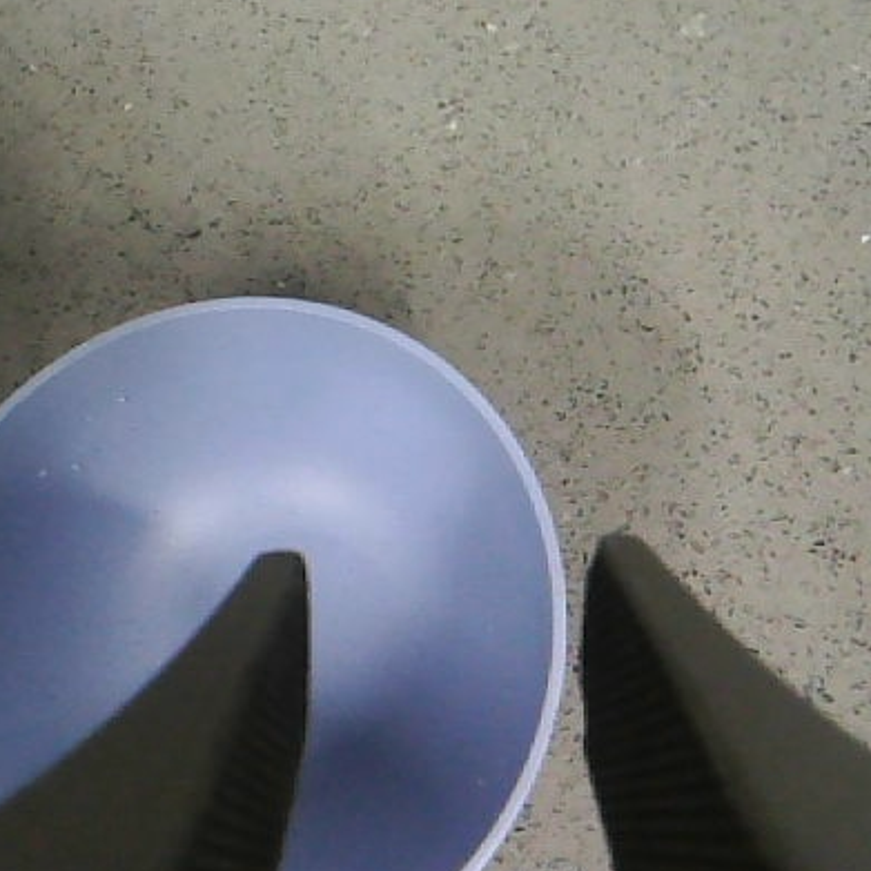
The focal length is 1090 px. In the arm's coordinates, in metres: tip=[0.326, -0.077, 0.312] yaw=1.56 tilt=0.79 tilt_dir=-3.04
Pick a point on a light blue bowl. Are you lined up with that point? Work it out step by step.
Light blue bowl: pixel (214, 433)
Where the gripper would land if lowered vertically: (526, 721)
Error right in the picture ≈ -0.084 m
Error up in the picture ≈ 0.081 m
Picture right, in the arm's axes = (cos(yaw), sin(yaw)) = (cos(1.56), sin(1.56)) = (0.011, 1.000)
Picture up, in the arm's axes = (-sin(yaw), cos(yaw)) = (-1.000, 0.011)
Move = error right × picture right + error up × picture up = -0.084 × (0.011, 1.000) + 0.081 × (-1.000, 0.011) = (-0.082, -0.083) m
Target = tip + move = (0.326, -0.077) + (-0.082, -0.083) = (0.244, -0.160) m
Distance to move = √((-0.082)² + (-0.083)²) = 0.117 m
Lined up (within 0.02 m)? 0.117 ≥ 0.02, so no
